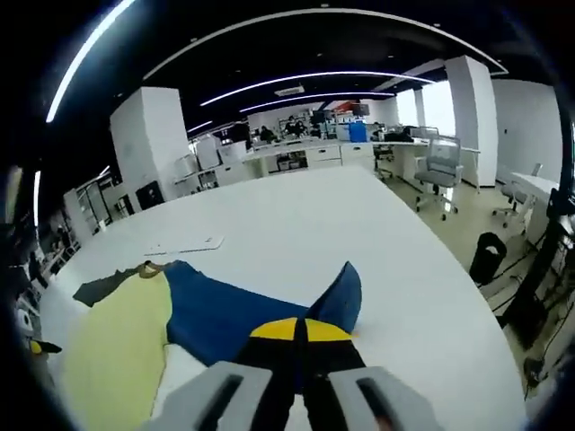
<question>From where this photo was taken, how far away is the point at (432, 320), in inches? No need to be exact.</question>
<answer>The point at (432, 320) sits about 7 in away.</answer>
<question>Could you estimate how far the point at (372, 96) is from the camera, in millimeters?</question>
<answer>Looks like 4850 mm.</answer>
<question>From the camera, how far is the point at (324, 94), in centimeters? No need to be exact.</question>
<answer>The point at (324, 94) sits about 494 cm away.</answer>
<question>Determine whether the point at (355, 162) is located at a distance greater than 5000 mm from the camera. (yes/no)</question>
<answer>no</answer>
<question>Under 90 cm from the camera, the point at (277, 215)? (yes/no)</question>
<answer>yes</answer>
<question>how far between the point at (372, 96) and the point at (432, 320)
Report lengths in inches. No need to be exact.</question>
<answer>Around 274 in, point to point.</answer>
